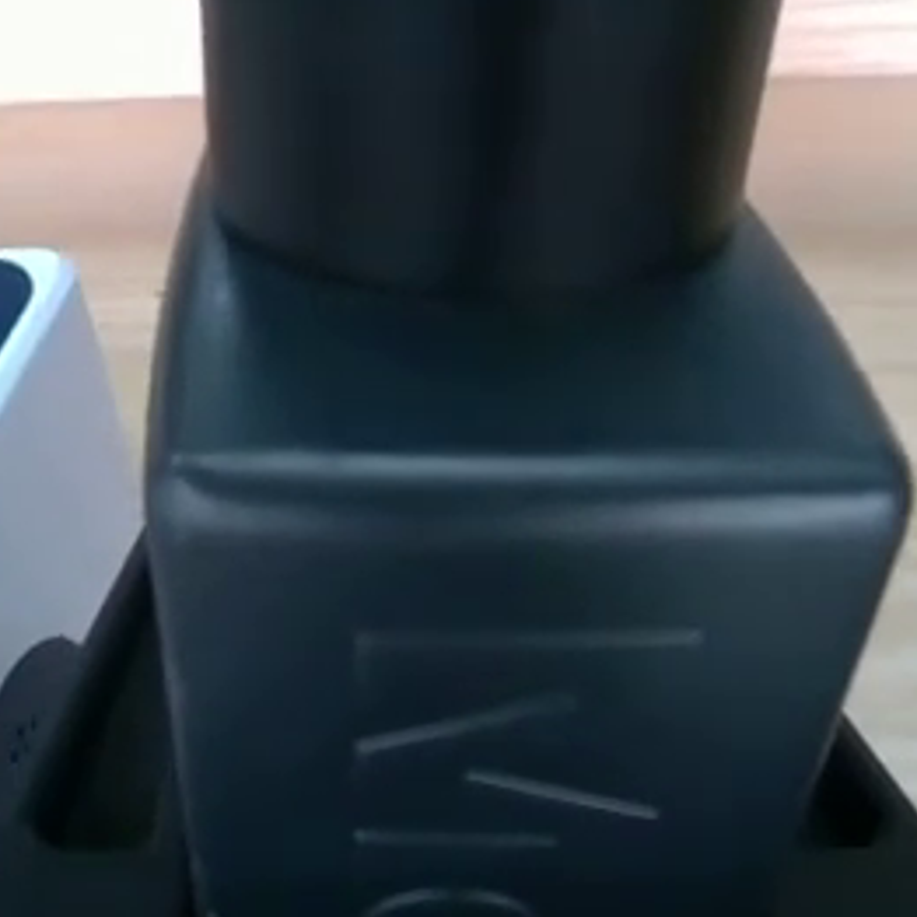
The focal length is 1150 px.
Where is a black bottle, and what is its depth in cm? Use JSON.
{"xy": [530, 467], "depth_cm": 5.5}
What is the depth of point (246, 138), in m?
0.07
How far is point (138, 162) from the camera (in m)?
0.39
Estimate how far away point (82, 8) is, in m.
0.43
